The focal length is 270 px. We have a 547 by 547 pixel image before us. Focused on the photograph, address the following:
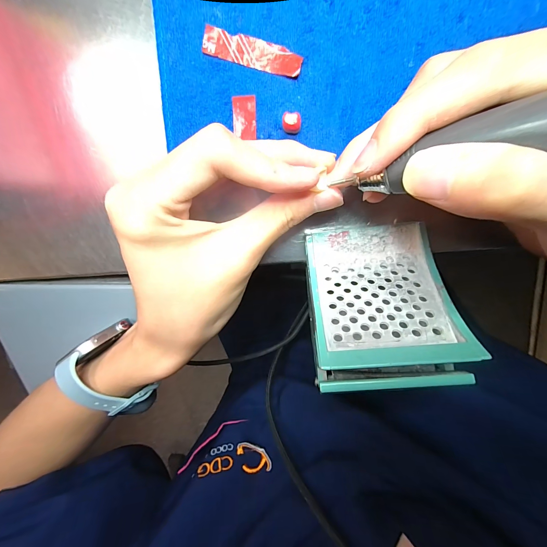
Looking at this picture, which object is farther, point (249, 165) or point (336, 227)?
point (336, 227)

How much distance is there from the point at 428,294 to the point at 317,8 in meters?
0.171

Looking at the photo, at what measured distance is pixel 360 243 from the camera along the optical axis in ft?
0.563

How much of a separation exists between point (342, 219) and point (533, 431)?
158mm

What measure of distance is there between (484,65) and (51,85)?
0.315 meters

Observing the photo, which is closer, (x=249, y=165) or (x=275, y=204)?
(x=249, y=165)

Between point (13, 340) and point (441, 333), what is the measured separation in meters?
0.359

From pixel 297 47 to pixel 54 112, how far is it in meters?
0.220

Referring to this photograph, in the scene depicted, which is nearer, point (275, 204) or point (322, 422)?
point (275, 204)

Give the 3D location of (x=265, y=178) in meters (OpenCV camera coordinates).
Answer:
(-0.003, -0.039, 0.111)

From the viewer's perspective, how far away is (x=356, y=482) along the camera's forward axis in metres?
0.180

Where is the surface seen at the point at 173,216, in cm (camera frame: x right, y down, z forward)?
(-4.3, -2.4, 11.5)

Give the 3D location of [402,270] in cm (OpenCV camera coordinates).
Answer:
(7.8, -0.2, 16.4)

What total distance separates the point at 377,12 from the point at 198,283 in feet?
0.577

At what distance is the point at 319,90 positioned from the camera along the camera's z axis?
0.160 metres

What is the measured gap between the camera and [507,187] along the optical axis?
73mm

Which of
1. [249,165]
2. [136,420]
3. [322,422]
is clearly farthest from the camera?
[136,420]

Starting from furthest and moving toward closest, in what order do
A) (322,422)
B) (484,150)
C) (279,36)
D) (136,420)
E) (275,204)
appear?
(136,420), (322,422), (279,36), (275,204), (484,150)

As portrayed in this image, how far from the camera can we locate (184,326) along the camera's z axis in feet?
0.456

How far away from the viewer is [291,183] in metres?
0.114

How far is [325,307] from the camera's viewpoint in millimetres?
155

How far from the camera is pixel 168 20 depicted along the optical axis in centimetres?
15.7

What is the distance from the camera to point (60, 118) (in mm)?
239
